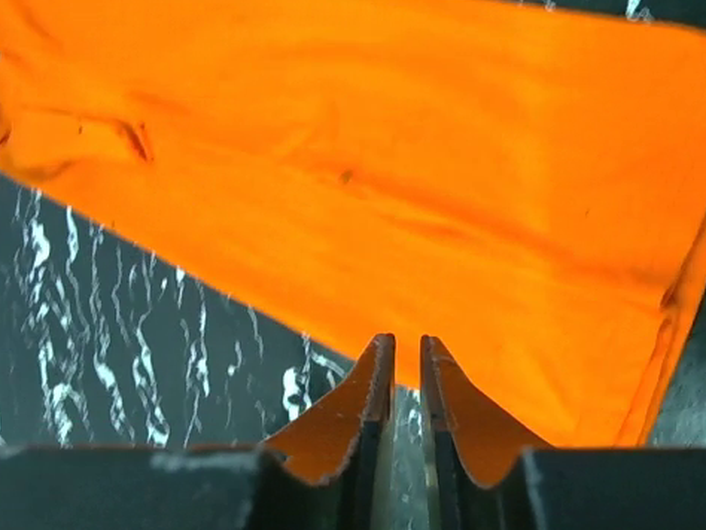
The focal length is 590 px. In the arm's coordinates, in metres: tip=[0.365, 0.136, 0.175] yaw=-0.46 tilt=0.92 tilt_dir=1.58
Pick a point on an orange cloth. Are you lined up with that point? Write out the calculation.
Orange cloth: pixel (504, 179)
Going straight down, the gripper lands at: (575, 288)
Error right in the image: about -0.036 m
Error up in the image: about 0.055 m
Image right, in the arm's axes = (cos(yaw), sin(yaw)) = (cos(-0.46), sin(-0.46)) = (0.896, -0.444)
Image up, in the arm's axes = (-sin(yaw), cos(yaw)) = (0.444, 0.896)
Move = error right * image right + error up * image up = -0.036 * (0.896, -0.444) + 0.055 * (0.444, 0.896) = (-0.008, 0.065) m
Target = tip + move = (0.365, 0.136) + (-0.008, 0.065) = (0.357, 0.201) m
Distance to move = sqrt((-0.008)^2 + 0.065^2) = 0.065 m
Lined up (within 0.02 m)? 0.065 >= 0.02, so no
